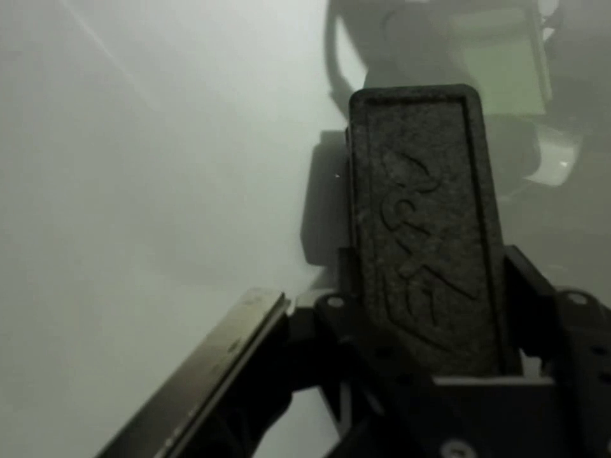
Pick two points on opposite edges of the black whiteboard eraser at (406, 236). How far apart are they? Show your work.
True span ≈ 4.9 cm
Edge pixels: (352, 244), (499, 223)
Apparent span = sqrt((499 - 352)^2 + (244 - 223)^2) = 148 px
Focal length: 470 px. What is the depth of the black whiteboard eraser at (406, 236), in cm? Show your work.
Distance = focal length * true span / apparent span = 470 * 4.9 / 148 = 15.6 cm
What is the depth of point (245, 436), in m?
0.096
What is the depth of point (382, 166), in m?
0.161
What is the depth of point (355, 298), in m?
0.132
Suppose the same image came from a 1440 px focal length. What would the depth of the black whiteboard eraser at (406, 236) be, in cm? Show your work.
Distance = focal length * true span / apparent span = 1440 * 4.9 / 148 = 47.7 cm
